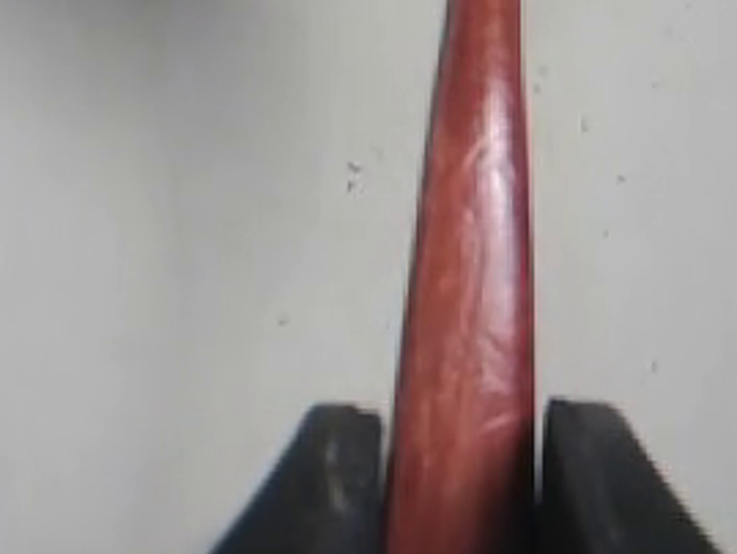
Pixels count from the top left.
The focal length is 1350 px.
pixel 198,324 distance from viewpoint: 277 millimetres
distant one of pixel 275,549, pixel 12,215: pixel 12,215
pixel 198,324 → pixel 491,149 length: 172 millimetres
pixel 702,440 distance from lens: 428 millimetres
